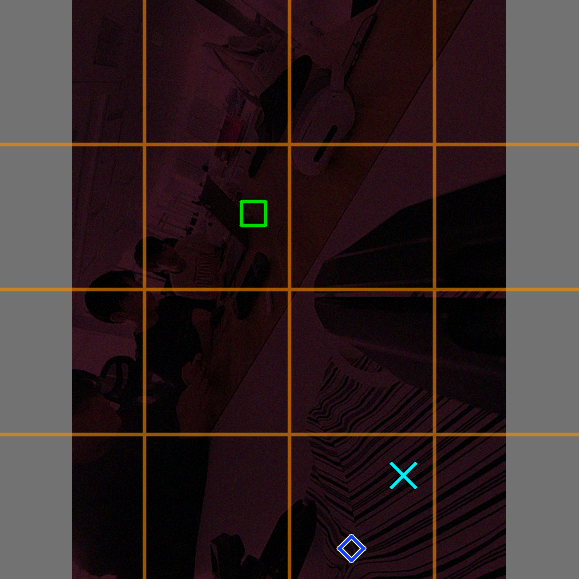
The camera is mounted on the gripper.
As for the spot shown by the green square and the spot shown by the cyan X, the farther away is the spot shown by the green square.
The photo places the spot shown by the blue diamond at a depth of 26.8 cm.
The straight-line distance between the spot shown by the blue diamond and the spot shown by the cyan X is 10.0 cm.
